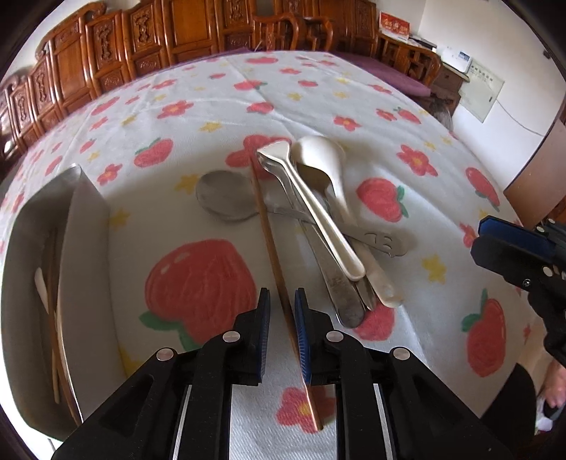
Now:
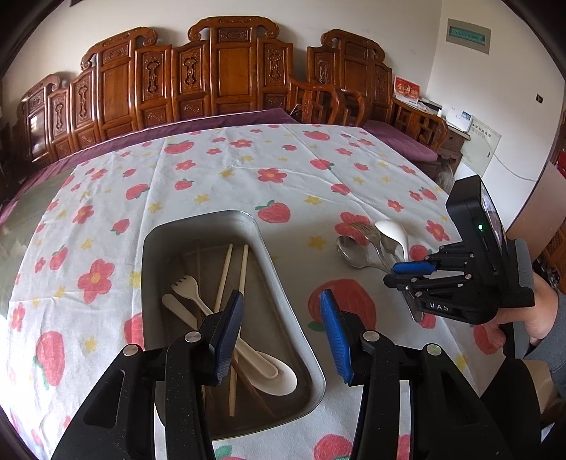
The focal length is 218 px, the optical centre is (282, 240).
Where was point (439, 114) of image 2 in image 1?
[432, 51]
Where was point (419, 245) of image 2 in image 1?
[378, 178]
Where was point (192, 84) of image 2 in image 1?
[146, 40]
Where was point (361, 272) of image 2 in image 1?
[244, 226]
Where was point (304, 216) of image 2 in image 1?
[189, 149]
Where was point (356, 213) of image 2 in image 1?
[271, 135]
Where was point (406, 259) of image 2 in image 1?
[343, 201]
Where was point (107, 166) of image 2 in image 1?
[45, 145]
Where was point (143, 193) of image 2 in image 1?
[57, 165]
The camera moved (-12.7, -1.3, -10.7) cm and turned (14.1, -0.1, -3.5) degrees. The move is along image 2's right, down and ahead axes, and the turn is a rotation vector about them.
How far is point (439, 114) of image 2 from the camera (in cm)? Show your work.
Match in image 1: (432, 51)
Lens distortion: too large to triangulate
Depth by eye ~ 122.4 cm
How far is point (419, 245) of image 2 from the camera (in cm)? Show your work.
Match in image 1: (378, 178)
Lens distortion: too large to triangulate
Depth by eye ~ 30.6 cm
